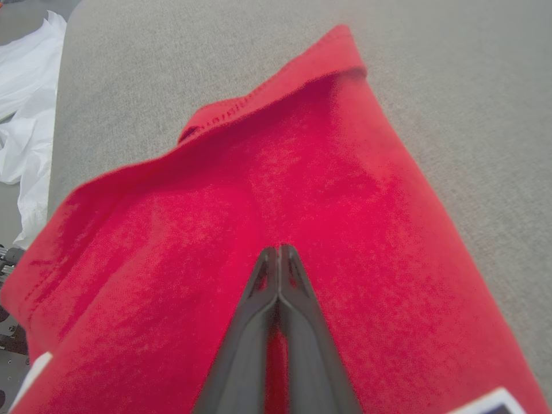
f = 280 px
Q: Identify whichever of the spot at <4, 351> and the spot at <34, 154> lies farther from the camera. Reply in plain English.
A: The spot at <34, 154> is deeper.
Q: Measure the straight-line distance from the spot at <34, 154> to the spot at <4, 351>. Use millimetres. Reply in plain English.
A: The distance is about 455 mm.
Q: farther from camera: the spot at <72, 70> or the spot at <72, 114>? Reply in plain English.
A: The spot at <72, 70> is farther.
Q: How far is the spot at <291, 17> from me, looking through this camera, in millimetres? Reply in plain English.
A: Maybe 249 mm.
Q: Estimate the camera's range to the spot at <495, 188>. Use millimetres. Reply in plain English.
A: Approximately 146 mm.
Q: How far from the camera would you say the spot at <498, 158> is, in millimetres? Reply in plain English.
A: I'd estimate 155 mm.
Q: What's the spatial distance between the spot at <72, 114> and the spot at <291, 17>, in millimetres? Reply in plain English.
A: My estimate is 200 mm.
